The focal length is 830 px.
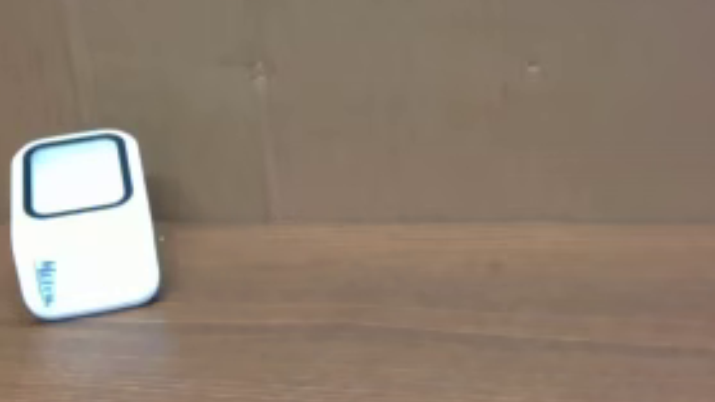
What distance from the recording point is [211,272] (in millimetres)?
577

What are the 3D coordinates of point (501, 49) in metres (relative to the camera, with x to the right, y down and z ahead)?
(0.094, -0.101, 0.583)

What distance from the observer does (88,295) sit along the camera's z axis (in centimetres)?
51.6

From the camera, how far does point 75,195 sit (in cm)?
52.8

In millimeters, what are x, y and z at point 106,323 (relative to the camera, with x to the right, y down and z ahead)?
(-160, 78, 512)

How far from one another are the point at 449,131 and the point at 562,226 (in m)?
0.105

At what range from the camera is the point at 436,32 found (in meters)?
0.585

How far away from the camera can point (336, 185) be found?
63.8cm

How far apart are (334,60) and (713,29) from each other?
0.799 ft

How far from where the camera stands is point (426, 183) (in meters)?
0.627

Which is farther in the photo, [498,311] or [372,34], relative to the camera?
[372,34]

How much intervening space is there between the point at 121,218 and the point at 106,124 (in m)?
0.154

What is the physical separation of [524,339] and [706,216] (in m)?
0.207

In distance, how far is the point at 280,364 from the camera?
0.463m

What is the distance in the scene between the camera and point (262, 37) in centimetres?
60.2

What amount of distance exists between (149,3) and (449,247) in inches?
11.00

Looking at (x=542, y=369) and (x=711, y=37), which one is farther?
(x=711, y=37)

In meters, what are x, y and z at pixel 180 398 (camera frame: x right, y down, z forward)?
(-0.095, 0.106, 0.434)

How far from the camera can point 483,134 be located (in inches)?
23.92

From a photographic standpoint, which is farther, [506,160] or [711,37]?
[506,160]

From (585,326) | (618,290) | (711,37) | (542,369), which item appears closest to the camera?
(542,369)

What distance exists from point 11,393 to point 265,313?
0.160 meters

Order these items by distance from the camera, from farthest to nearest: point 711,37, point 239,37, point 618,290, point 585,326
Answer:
1. point 239,37
2. point 711,37
3. point 618,290
4. point 585,326
